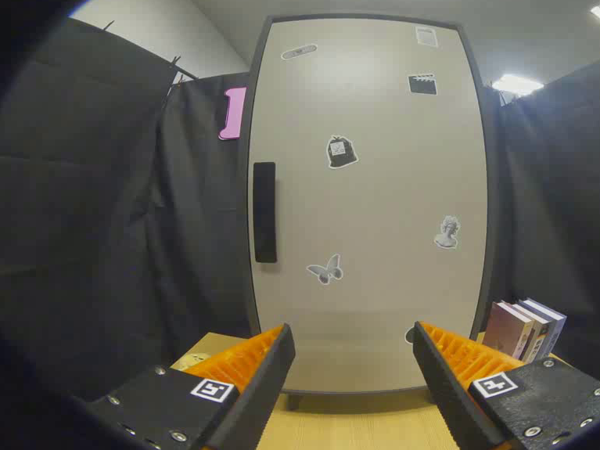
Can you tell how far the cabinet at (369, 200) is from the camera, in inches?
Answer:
12.9 inches.
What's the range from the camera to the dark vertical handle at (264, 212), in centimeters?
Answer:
33.1 centimeters.
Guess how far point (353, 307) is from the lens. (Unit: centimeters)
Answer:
35.3 centimeters.
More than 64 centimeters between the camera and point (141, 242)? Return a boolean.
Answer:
True
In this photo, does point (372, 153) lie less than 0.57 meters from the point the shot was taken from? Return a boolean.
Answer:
True
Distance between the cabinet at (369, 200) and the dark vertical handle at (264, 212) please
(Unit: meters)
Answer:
0.139 meters.
